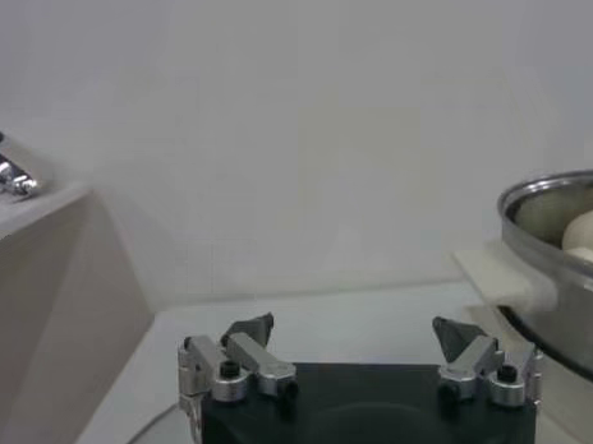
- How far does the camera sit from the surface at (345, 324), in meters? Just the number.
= 0.571
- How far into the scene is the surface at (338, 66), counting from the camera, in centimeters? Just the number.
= 55.5
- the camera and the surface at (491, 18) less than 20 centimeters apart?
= nope
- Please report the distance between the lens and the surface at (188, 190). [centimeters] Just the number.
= 62.6
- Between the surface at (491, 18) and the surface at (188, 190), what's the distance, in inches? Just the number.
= 18.7
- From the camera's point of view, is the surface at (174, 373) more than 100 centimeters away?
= nope
